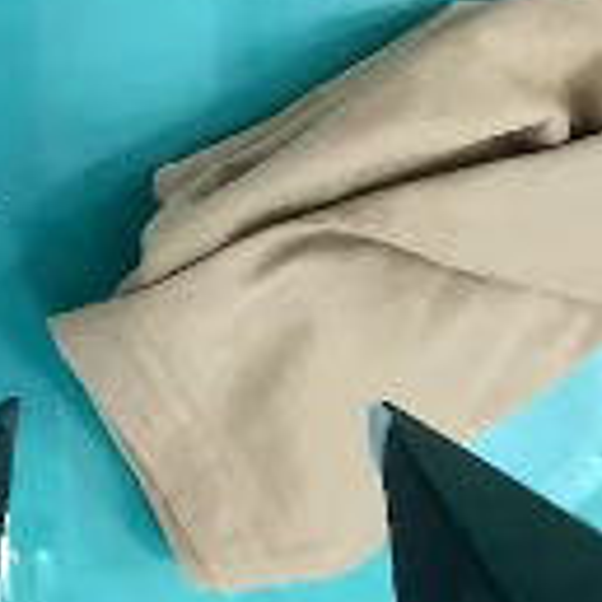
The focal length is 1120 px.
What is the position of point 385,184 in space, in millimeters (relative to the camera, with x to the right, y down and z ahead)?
(26, -36, 348)

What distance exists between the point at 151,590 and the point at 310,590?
60 mm

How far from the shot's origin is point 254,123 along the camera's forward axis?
13.09 inches

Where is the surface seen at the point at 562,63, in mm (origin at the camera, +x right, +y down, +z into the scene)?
(86, -79, 378)

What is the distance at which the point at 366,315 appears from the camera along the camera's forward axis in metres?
0.348

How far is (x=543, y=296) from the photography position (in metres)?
0.396

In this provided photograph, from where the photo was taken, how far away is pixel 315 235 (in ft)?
1.085

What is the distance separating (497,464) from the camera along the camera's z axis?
0.415m

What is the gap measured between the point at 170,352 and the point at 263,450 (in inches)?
1.83

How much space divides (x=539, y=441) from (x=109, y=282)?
189 mm

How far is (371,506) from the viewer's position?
359 mm

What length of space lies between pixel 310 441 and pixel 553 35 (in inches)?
6.08

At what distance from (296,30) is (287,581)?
0.547 feet

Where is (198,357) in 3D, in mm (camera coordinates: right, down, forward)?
(-29, 16, 315)

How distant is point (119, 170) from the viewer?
0.309m

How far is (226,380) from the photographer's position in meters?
0.324

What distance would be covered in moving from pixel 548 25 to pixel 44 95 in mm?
171

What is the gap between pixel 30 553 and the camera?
0.310 meters
